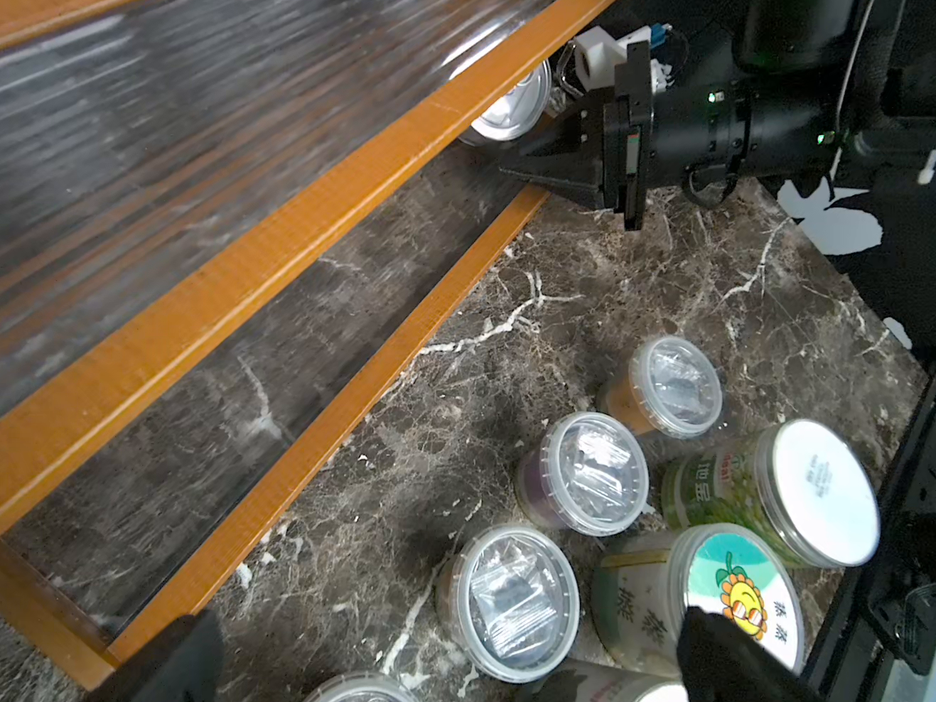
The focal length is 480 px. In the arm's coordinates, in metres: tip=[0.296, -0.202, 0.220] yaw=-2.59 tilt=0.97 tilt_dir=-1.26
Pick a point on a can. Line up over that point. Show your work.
Can: at (783, 484)
Going straight down, the gripper lands at: (336, 622)
Offset right in the image ≈ 0.248 m
Offset up in the image ≈ 0.068 m
Image right, in the arm's axes = (cos(yaw), sin(yaw)) = (cos(-2.59), sin(-2.59)) = (-0.852, -0.524)
Image up, in the arm's axes = (-sin(yaw), cos(yaw)) = (0.524, -0.852)
Move = offset right * image right + offset up * image up = 0.248 * (-0.852, -0.524) + 0.068 * (0.524, -0.852) = (-0.176, -0.188) m
New position = tip + move = (0.296, -0.202) + (-0.176, -0.188) = (0.120, -0.390) m
Distance to move = sqrt((-0.176)^2 + (-0.188)^2) = 0.258 m
Lined up to begin with (within 0.02 m)? 0.258 >= 0.02, so no
